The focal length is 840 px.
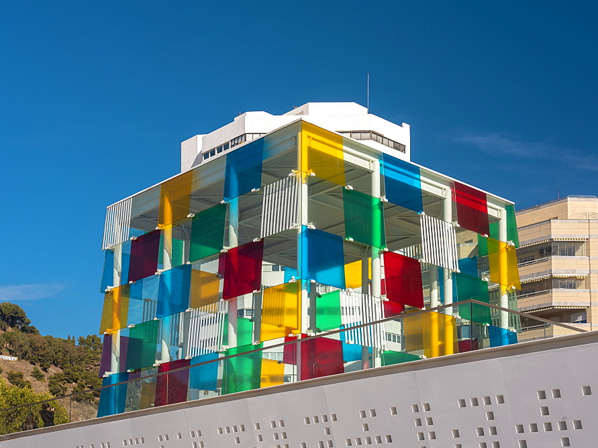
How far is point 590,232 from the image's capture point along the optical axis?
211 ft

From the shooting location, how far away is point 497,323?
14.5 metres

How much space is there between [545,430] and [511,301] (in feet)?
47.2

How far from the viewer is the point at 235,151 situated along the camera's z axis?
23018 mm

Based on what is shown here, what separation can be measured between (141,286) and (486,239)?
1057 centimetres

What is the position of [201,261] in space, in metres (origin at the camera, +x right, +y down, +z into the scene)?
(-2.69, 1.05, 23.24)

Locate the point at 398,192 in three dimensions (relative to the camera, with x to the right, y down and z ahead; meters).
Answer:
(2.75, -0.86, 23.23)

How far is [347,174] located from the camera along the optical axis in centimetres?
2231

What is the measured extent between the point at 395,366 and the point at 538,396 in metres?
2.84

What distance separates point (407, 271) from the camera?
22840 mm

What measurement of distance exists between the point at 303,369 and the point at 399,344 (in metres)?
2.18

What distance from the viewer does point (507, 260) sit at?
1038 inches

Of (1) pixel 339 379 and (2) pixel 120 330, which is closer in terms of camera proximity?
(1) pixel 339 379

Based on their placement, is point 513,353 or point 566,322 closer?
point 513,353

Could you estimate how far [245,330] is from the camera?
850 inches

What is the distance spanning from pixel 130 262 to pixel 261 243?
18.9 ft

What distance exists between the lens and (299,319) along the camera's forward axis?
19.8 meters

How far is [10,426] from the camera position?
25.0 m

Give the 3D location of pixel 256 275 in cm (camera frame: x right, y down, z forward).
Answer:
(-108, 132, 2155)

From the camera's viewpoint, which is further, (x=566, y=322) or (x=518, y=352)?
(x=566, y=322)

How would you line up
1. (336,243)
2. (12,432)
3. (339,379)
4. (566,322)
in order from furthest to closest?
(566,322) > (12,432) > (336,243) > (339,379)

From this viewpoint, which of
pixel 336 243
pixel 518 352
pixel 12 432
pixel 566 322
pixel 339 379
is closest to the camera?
pixel 518 352

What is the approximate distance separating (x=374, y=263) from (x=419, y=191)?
3110mm
